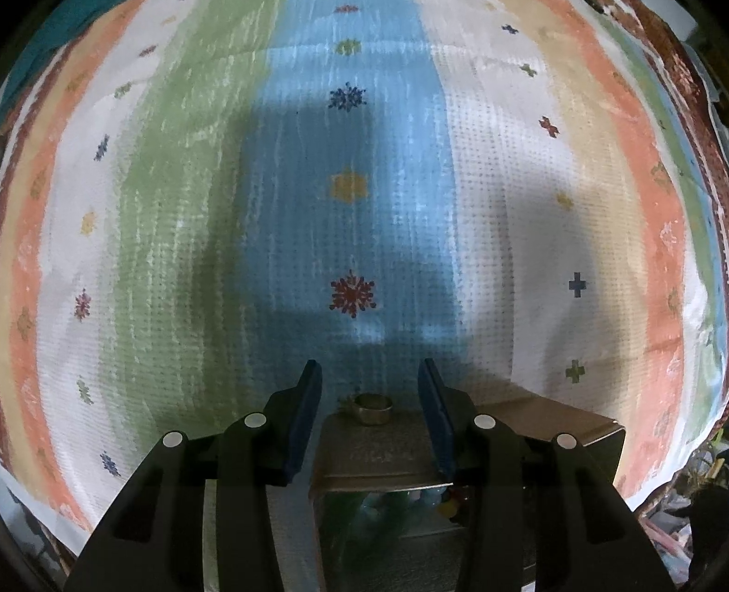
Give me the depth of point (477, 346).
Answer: 5.6 inches.
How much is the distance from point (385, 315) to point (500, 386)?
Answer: I get 3.1 inches.
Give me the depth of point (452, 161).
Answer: Estimated at 5.6 inches.
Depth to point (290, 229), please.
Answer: It's about 5.3 inches away.
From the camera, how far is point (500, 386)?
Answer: It's 5.6 inches away.
